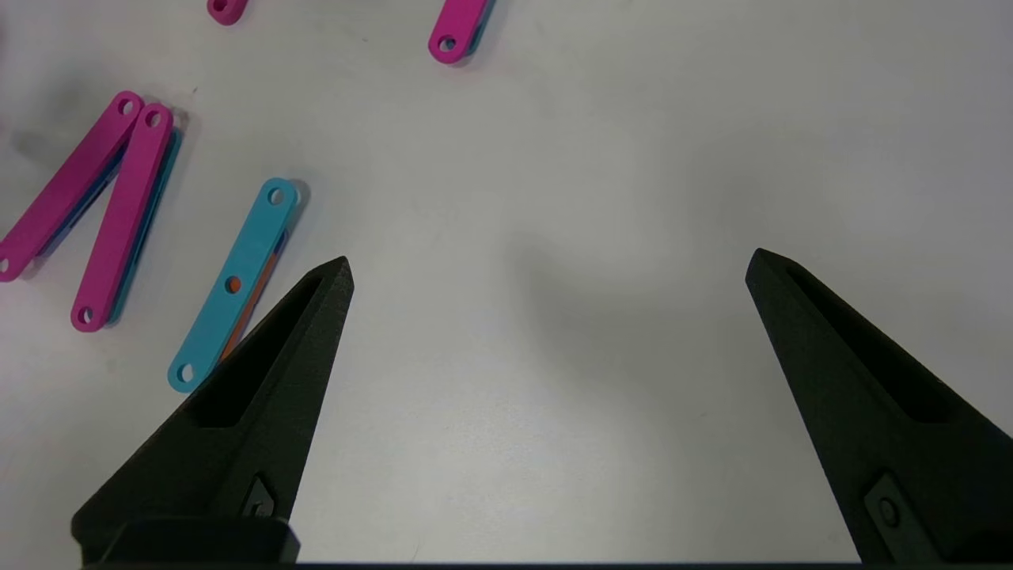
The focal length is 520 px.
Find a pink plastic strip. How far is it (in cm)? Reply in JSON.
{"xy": [149, 137], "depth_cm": 27.8}
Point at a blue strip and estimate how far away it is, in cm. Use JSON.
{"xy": [269, 218], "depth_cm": 26.1}
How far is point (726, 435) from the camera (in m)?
0.226
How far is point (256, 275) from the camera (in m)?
0.260
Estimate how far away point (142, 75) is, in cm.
29.9
